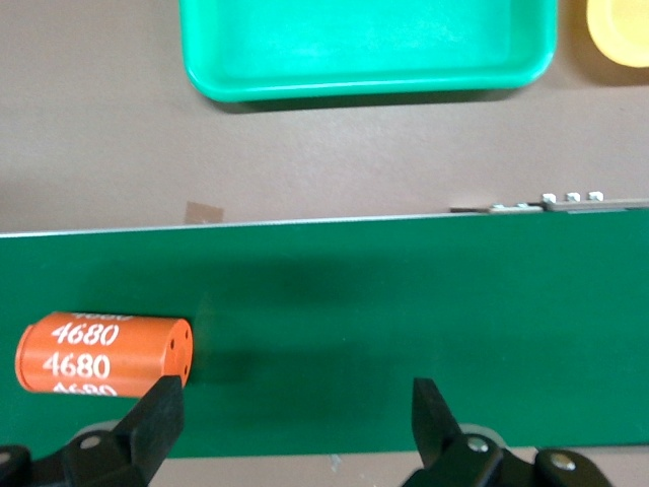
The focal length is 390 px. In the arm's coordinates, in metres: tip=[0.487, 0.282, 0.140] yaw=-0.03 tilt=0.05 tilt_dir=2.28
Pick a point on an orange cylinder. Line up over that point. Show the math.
Orange cylinder: at (102, 355)
Going straight down, the gripper lands at: (312, 333)
Gap right in the picture: about -0.106 m
Gap up in the picture: about 0.002 m
Picture right, in the arm's axes = (cos(yaw), sin(yaw)) = (cos(-0.03), sin(-0.03)) = (1.000, -0.030)
Picture up, in the arm's axes = (-sin(yaw), cos(yaw)) = (0.030, 1.000)
Move = gap right * picture right + gap up * picture up = -0.106 * (1.000, -0.030) + 0.002 * (0.030, 1.000) = (-0.106, 0.005) m
Target = tip + move = (0.487, 0.282) + (-0.106, 0.005) = (0.381, 0.287) m
Length of the move = sqrt((-0.106)^2 + 0.005^2) = 0.106 m
Lined up before moving (within 0.02 m)? 0.106 >= 0.02, so no
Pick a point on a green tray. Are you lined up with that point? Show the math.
Green tray: at (365, 61)
Going straight down, the gripper lands at: (312, 333)
Gap right in the picture: about 0.039 m
Gap up in the picture: about 0.183 m
Picture right, in the arm's axes = (cos(yaw), sin(yaw)) = (cos(-0.03), sin(-0.03)) = (1.000, -0.030)
Picture up, in the arm's axes = (-sin(yaw), cos(yaw)) = (0.030, 1.000)
Move = gap right * picture right + gap up * picture up = 0.039 * (1.000, -0.030) + 0.183 * (0.030, 1.000) = (0.044, 0.182) m
Target = tip + move = (0.487, 0.282) + (0.044, 0.182) = (0.531, 0.464) m
Length of the move = sqrt(0.044^2 + 0.182^2) = 0.187 m
Lined up (within 0.02 m)? 0.187 >= 0.02, so no
